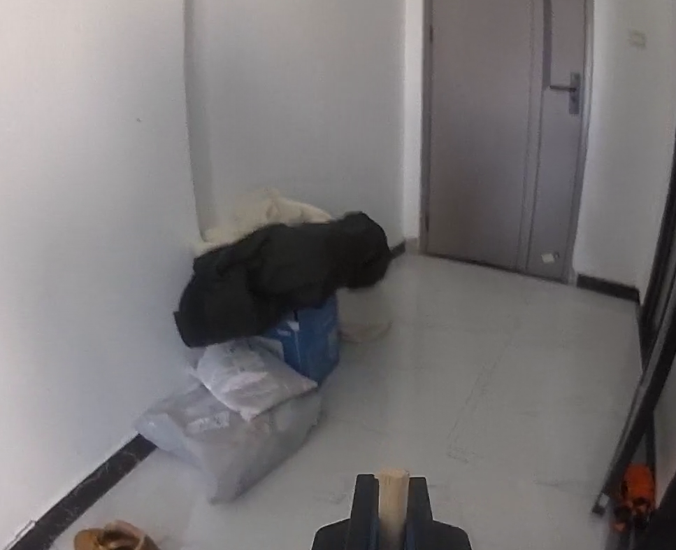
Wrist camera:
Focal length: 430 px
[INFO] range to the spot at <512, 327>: 160.8 cm
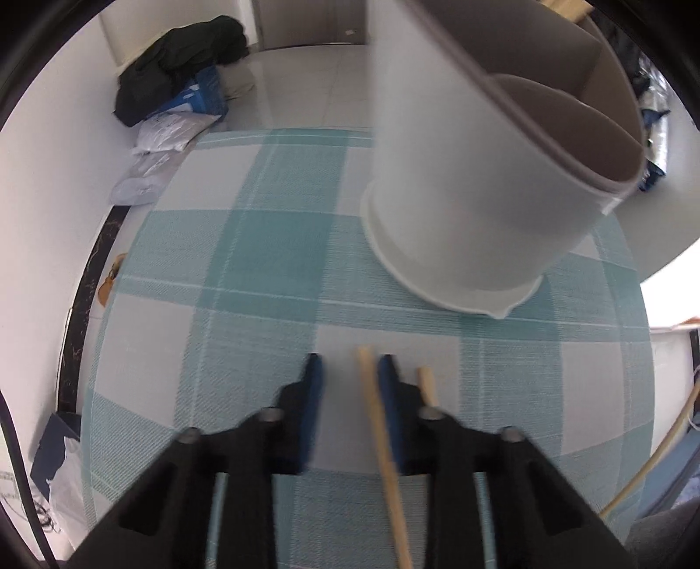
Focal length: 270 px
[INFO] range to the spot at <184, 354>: 13.6 cm
